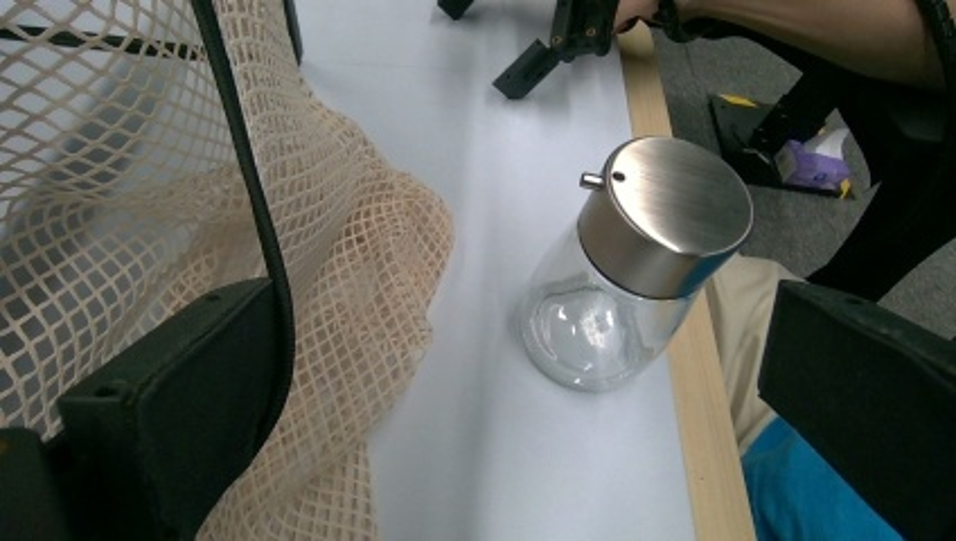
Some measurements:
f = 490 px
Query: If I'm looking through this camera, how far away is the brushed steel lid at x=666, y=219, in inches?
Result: 5.9 in.
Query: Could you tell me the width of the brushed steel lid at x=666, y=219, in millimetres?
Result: 55 mm.
